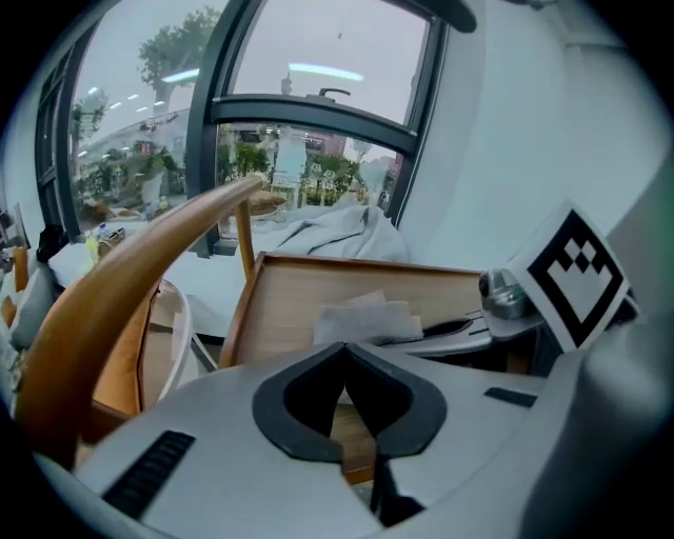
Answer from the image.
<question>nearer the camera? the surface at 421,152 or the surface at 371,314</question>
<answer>The surface at 371,314</answer>
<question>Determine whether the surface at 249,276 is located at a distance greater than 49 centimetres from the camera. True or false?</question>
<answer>False</answer>
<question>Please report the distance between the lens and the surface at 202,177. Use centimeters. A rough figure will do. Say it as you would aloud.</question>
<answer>Forty-seven centimetres</answer>
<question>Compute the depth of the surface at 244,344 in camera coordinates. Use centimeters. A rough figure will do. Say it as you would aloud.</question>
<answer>Fourteen centimetres</answer>
